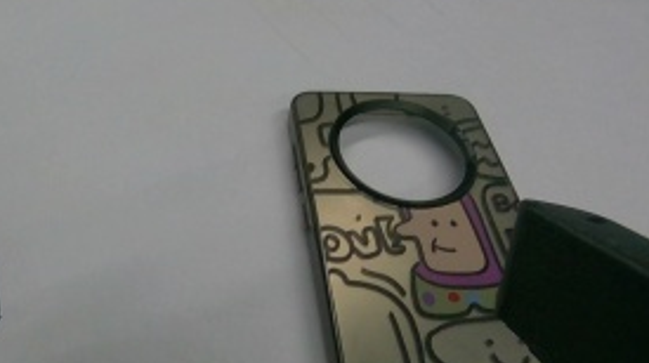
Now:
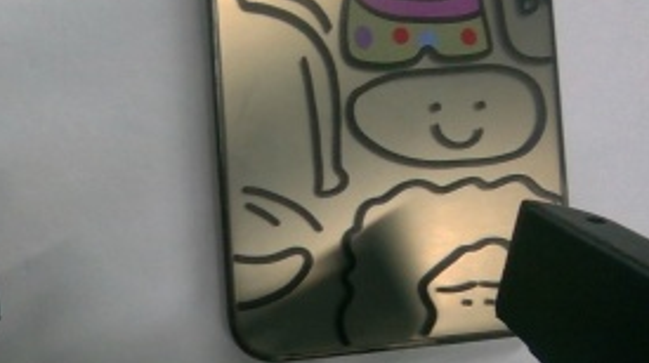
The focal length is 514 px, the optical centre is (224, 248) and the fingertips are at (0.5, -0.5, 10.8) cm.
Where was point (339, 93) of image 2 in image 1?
[419, 335]
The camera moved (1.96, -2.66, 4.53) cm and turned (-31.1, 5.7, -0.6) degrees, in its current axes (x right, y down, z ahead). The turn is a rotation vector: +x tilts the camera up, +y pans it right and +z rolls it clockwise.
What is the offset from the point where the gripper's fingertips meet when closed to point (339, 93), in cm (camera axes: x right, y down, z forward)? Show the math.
Same point in image 1: (419, 335)
Lens distortion: small
Corrected for the turn = (419, 335) rotated by (31.1, -5.7, 0.6) degrees = (371, 49)
Parallax in y = 49 - 93 = -44 px
Pixels from centre = 49 - 248 = -199 px
Depth = (focal length × move down - pixels from centre × move ahead) / parallax = (514 × (-2.66) - (-199) × 4.53) / (-44) = (-1367.24 - (-901.47)) / (-44) = -465.77 / (-44) = 10.6 cm
Right of the camera = (x - centre x) × depth / focal length = (339 - 224) × 10.6 / 514 = 2.4 cm
Down from the camera = (y - centre y) × depth / focal length = (93 - 248) × 10.6 / 514 = -3.2 cm
From the fingertips = (right, down, depth) - fingertips = (2.4, -3.2, 10.6) - (0.5, -0.5, 10.8) = (1.9, -2.7, -0.2) cm
Between the fingers? no
